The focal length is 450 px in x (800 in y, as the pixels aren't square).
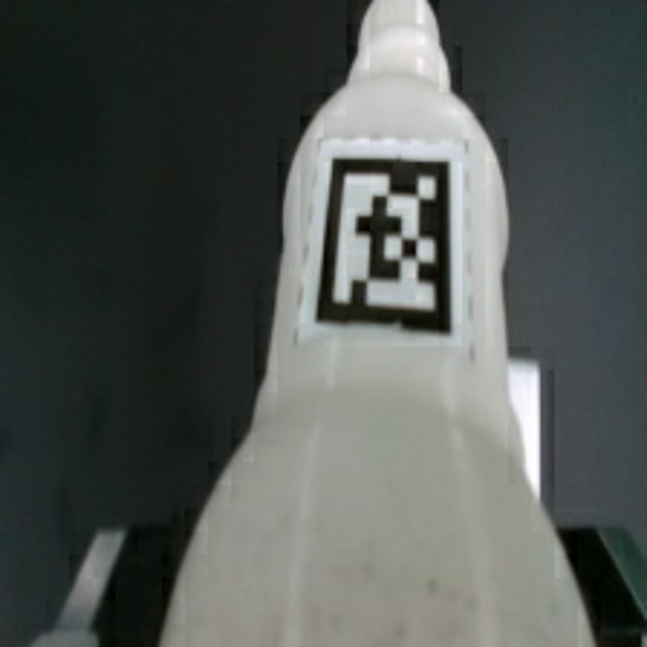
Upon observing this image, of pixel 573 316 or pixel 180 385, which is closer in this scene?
pixel 180 385

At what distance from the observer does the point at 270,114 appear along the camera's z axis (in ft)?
0.720

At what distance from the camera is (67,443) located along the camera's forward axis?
0.191 metres

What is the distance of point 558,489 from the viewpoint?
0.216 m

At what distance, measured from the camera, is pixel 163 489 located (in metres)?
0.193

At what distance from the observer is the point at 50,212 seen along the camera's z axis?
0.201m

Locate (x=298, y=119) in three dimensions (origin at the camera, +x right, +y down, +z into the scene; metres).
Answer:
(-0.014, -0.054, 0.221)

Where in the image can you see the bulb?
[362, 434]

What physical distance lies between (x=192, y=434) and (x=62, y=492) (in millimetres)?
53

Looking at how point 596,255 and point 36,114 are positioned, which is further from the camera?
point 596,255

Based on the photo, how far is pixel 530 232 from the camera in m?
0.230

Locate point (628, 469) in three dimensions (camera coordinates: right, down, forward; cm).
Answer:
(14.6, 4.1, 22.2)

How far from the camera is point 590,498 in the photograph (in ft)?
0.714

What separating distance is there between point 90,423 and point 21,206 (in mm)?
63

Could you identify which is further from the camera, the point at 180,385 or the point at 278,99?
the point at 278,99

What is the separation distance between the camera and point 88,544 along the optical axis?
18.7 cm

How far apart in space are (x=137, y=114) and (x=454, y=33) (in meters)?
0.159

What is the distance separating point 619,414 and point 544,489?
4.6cm
